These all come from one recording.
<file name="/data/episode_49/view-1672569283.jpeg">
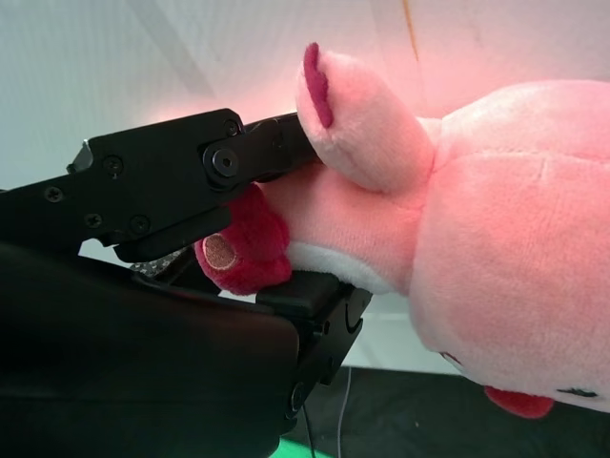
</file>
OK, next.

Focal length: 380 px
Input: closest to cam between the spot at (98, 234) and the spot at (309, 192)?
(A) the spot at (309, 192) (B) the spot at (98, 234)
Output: B
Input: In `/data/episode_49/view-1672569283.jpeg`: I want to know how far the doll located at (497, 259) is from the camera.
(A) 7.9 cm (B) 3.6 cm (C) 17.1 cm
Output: A
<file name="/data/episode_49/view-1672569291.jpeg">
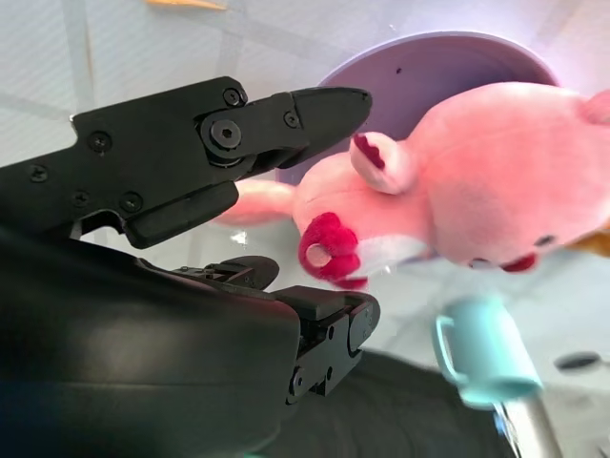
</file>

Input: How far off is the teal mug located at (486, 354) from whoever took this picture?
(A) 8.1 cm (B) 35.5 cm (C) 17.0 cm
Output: B
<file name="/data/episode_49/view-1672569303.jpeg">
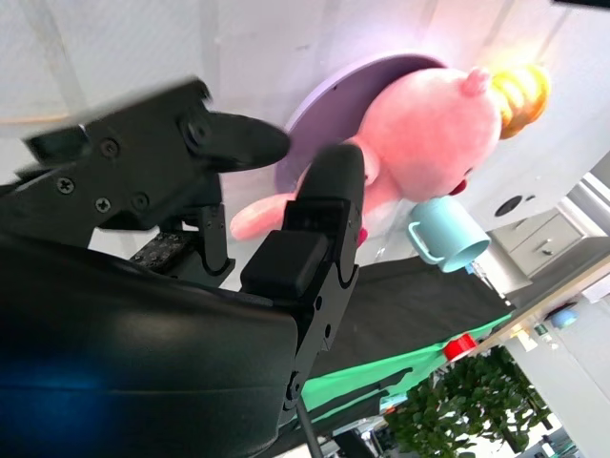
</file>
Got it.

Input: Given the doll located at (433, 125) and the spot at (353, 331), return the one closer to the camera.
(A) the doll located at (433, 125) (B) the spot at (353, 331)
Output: A
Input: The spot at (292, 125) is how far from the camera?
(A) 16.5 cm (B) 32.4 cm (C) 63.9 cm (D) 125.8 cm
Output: B
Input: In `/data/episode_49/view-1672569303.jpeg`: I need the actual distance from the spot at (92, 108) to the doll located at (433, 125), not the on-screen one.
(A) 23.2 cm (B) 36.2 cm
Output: A
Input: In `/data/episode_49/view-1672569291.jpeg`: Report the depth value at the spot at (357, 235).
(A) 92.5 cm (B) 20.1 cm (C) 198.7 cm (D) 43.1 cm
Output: B
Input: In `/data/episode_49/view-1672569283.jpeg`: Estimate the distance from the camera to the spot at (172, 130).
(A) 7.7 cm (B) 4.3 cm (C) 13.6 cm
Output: A
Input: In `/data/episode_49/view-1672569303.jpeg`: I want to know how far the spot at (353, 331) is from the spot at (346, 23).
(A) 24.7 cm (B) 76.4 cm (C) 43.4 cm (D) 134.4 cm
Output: B
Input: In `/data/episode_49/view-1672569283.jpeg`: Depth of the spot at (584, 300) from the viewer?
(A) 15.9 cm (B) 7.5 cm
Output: B
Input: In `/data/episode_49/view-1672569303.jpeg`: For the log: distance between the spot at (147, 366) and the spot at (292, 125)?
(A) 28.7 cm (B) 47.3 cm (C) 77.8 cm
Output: A
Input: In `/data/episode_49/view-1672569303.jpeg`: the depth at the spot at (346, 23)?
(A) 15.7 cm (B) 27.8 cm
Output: B
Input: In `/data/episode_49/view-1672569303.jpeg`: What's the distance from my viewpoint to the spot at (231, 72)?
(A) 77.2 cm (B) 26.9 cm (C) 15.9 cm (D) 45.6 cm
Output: B
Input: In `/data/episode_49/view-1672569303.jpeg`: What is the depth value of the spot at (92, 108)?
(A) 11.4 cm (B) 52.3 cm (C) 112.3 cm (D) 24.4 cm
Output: D
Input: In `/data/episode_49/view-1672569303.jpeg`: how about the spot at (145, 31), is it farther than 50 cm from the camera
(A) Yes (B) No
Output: B
